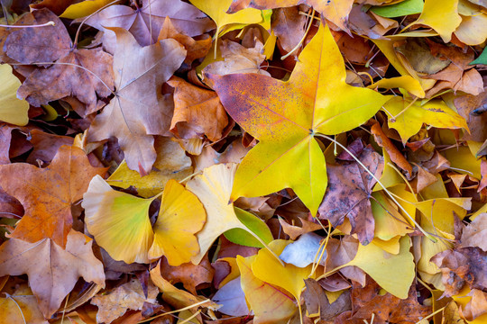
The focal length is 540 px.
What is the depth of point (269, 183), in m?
0.279
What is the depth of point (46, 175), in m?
0.304
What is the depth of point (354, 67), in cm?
31.3
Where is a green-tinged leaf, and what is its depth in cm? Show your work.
Position in the image: (252, 227)
Edge pixels: (225, 231), (272, 238)
Size in the image = √((272 - 225)² + (238 - 231)²) = 48 px
True size ≈ 2.7 cm
Depth = focal length × true size / size in the image = 540 × 2.7 / 48 = 30.4 cm
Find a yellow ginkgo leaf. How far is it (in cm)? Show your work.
Position in the image: (215, 205)
Edge pixels: (198, 263), (216, 165)
Size in the image = √((216 - 198)² + (263 - 165)²) = 100 px
True size ≈ 5.7 cm
Depth = focal length × true size / size in the image = 540 × 5.7 / 100 = 30.8 cm
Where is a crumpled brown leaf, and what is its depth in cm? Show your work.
Position in the image: (138, 98)
Edge pixels: (127, 165), (149, 46)
Size in the image = √((149 - 127)² + (165 - 46)²) = 121 px
True size ≈ 6.8 cm
Depth = focal length × true size / size in the image = 540 × 6.8 / 121 = 30.3 cm
